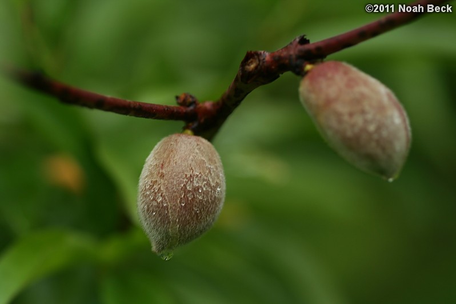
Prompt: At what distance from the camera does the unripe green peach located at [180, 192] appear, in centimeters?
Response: 18.6 centimeters

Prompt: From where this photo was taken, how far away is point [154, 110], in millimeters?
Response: 185 millimeters

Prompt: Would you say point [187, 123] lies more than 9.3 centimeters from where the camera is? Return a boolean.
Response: true

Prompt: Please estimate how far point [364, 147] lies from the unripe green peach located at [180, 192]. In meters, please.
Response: 0.041 meters

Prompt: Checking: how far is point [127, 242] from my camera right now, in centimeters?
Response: 26.5 centimeters

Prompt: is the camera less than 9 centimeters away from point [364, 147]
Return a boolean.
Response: false

